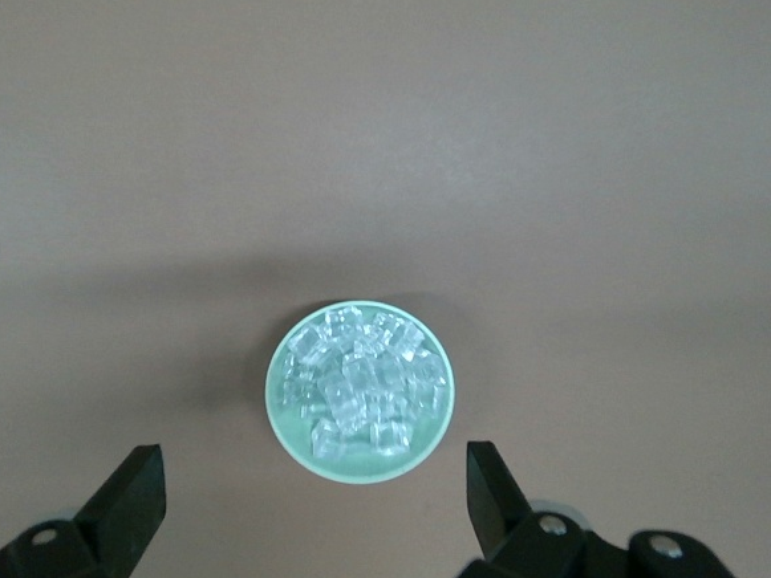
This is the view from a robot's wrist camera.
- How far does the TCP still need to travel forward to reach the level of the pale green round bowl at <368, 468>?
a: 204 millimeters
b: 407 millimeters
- a
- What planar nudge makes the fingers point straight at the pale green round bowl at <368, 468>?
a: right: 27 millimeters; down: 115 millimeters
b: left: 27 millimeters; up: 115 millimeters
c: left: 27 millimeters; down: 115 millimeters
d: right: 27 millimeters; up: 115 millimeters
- a
